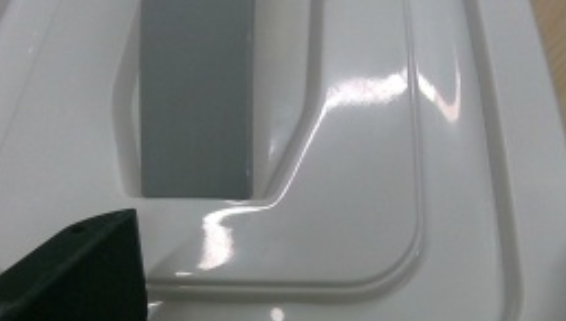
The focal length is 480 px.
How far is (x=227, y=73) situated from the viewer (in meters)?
0.130

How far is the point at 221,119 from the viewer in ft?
0.386

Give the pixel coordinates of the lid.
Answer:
(307, 150)

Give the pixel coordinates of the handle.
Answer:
[197,62]

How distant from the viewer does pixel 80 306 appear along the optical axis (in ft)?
0.224

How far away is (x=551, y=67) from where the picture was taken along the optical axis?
29.7cm

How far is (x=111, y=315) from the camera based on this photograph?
75mm

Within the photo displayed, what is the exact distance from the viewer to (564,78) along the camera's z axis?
29.1cm
